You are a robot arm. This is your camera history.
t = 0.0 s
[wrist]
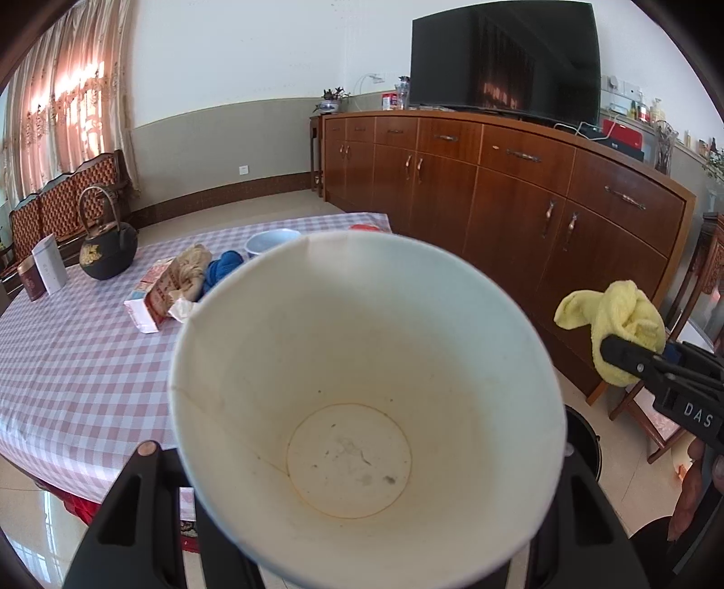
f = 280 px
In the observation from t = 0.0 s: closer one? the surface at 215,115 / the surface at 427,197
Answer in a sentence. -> The surface at 427,197 sits closer.
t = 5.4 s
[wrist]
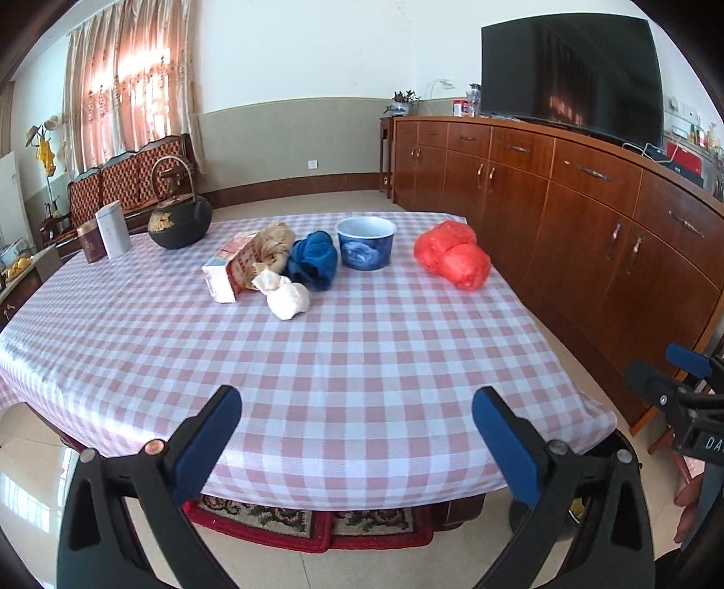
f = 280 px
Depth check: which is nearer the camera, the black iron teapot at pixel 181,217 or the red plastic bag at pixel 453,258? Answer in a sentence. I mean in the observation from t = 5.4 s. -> The red plastic bag is nearer.
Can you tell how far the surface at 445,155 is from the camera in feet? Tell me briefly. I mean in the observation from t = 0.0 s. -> Estimated at 3.3 feet.
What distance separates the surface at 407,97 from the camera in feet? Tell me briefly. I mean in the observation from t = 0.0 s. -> About 4.5 feet.
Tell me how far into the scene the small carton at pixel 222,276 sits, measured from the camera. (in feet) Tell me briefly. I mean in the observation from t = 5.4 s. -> Roughly 1.0 feet.
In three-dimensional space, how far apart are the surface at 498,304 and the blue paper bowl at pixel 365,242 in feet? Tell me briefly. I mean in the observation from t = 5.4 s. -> Looks like 0.6 feet.
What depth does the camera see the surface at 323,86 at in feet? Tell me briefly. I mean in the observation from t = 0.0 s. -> About 6.7 feet from the camera.
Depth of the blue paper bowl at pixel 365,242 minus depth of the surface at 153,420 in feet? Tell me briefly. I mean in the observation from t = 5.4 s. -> 0.5 feet.
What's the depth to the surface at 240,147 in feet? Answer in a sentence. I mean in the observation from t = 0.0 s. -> Its depth is about 6.8 feet.
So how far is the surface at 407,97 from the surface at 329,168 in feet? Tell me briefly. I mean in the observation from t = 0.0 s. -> Straight line: 2.9 feet.
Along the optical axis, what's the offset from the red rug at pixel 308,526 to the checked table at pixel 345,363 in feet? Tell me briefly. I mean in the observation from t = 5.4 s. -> Roughly -0.4 feet.
